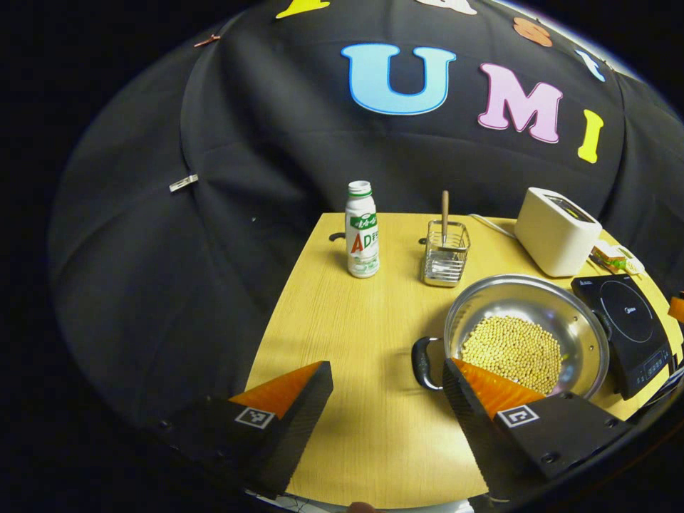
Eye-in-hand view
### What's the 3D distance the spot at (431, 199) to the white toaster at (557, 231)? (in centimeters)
42.2 centimeters

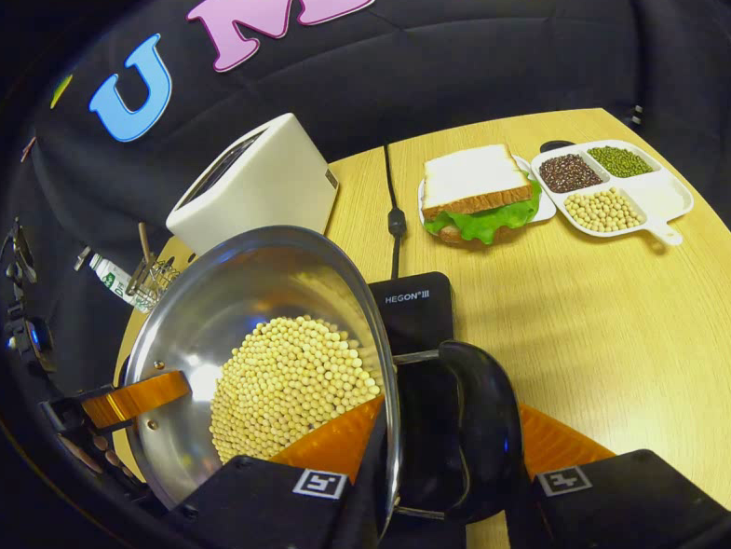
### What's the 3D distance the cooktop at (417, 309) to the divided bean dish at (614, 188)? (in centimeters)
23.3 centimeters

